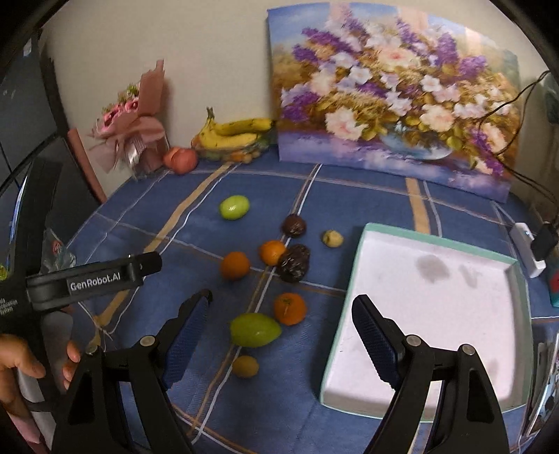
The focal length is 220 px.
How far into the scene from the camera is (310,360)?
0.643 ft

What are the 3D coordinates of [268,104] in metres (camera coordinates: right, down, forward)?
(-0.025, -0.351, 0.476)

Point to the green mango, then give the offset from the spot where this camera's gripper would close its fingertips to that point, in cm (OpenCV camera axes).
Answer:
[254,330], offset (-2.5, 5.4, 6.9)

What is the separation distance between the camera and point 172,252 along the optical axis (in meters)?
0.33

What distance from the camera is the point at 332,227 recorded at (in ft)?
1.03

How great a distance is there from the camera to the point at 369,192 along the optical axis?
0.36m

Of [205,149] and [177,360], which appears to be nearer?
[177,360]

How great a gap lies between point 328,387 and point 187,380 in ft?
0.51

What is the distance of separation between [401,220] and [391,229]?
0.183 ft

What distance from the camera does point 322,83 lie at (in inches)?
13.53

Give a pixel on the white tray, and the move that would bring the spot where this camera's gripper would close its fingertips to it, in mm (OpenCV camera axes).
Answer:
(433,314), offset (185, 54, 68)

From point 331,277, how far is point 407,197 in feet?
0.73

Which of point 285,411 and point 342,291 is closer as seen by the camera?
point 285,411

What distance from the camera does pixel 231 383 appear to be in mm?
186

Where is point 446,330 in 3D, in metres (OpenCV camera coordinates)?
(0.200, 0.109, 0.179)

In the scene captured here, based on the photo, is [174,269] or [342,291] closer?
[342,291]

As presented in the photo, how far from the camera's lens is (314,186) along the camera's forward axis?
39.0 centimetres

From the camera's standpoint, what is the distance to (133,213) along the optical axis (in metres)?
0.44

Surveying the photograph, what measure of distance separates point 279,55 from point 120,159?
0.54m
